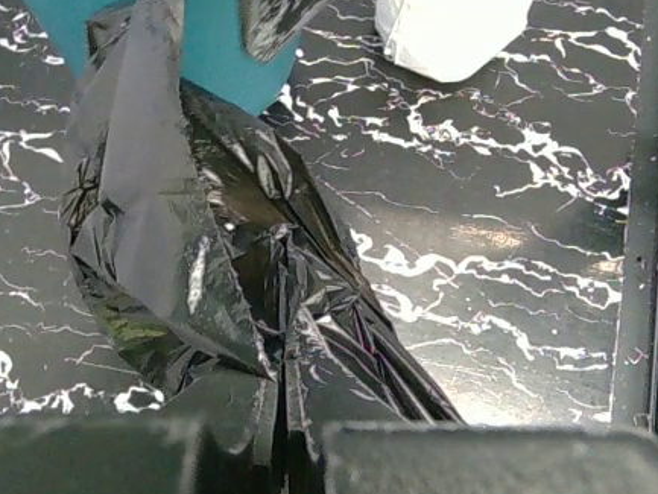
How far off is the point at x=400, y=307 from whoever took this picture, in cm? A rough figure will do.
Approx. 52 centimeters
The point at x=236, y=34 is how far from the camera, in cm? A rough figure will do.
Approx. 39 centimeters
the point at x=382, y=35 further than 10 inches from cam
Yes
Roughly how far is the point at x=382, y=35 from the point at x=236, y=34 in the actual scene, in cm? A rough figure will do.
Approx. 24 centimeters
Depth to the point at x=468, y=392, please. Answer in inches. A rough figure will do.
Approx. 20 inches
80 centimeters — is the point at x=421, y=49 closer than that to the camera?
Yes
